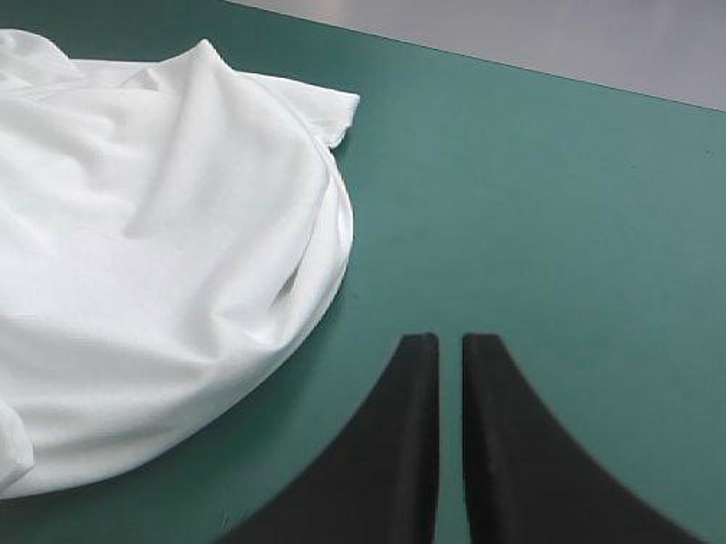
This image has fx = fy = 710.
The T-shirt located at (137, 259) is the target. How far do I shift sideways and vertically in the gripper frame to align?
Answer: left: 5.9 in, then down: 3.2 in
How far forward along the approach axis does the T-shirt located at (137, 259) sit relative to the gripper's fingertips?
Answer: ~8.6 in
